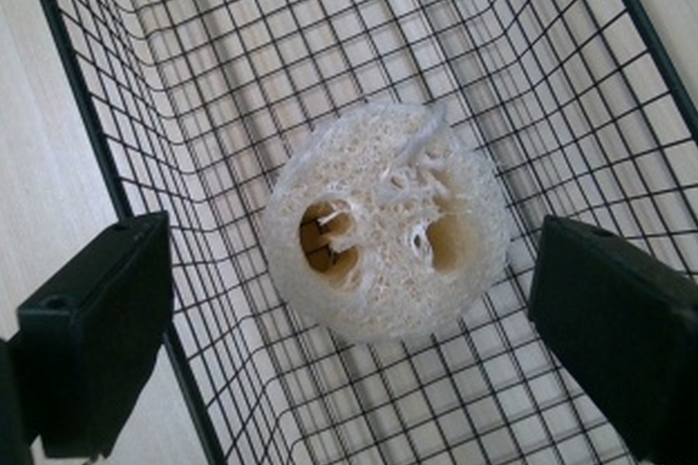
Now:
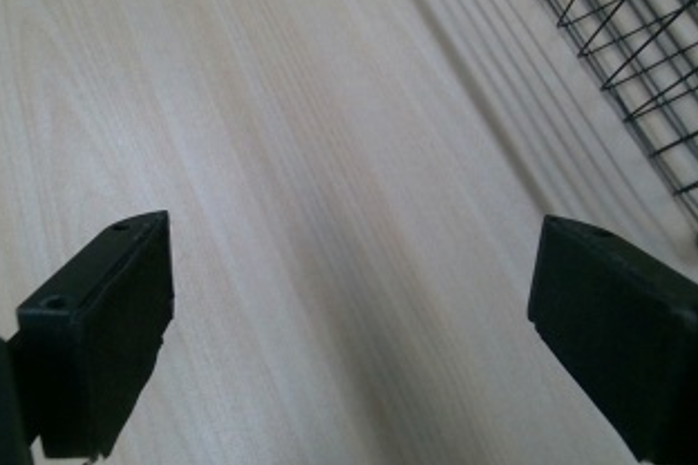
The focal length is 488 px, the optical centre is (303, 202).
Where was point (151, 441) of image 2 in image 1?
out of view
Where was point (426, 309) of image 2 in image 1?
out of view
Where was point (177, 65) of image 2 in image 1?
out of view
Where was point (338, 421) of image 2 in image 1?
out of view
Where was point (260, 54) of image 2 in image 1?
hidden
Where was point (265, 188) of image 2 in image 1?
out of view
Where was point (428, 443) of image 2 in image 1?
out of view
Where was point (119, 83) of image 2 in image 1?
out of view
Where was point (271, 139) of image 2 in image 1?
out of view
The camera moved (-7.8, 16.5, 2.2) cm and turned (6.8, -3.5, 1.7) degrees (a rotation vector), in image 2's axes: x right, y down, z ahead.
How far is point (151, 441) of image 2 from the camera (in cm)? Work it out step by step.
Same point in image 1: out of view, so can't triangulate
Depth ≈ 15.6 cm
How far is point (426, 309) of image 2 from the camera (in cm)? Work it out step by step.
Same point in image 1: out of view, so can't triangulate
Depth ≈ 15.3 cm
